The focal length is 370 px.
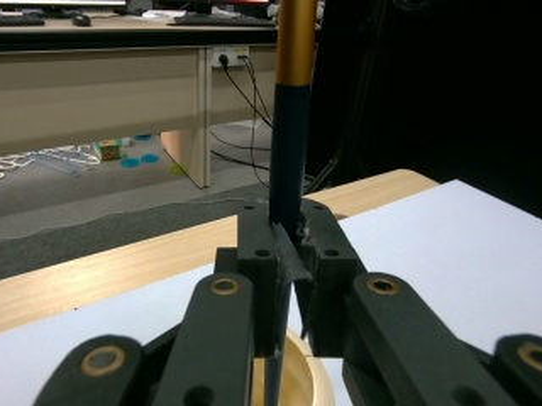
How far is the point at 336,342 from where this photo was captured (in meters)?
0.084

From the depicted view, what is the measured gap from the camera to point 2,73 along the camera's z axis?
45.98 inches

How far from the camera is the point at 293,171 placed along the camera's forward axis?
94 millimetres

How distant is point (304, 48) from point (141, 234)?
153.3 centimetres

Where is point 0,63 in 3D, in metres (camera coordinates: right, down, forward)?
(-0.888, -0.460, 1.152)

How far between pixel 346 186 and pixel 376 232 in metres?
0.153

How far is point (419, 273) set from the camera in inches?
16.52

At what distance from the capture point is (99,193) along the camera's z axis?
1729 millimetres

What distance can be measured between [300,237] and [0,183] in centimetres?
210.4

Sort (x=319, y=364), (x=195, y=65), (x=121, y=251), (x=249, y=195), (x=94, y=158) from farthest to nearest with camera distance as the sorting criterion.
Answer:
(x=94, y=158) → (x=249, y=195) → (x=195, y=65) → (x=121, y=251) → (x=319, y=364)

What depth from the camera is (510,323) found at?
1.206ft

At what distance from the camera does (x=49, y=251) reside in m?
1.358

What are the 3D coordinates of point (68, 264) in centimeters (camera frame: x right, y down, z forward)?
(-23.2, 7.1, 40.7)

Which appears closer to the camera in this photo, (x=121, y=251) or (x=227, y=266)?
(x=227, y=266)

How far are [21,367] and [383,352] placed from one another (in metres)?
0.325

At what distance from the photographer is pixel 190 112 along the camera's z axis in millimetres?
1625

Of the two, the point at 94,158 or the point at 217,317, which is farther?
the point at 94,158

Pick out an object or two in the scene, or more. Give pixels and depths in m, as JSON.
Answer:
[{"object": "brush", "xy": [290, 126], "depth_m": 0.089}]
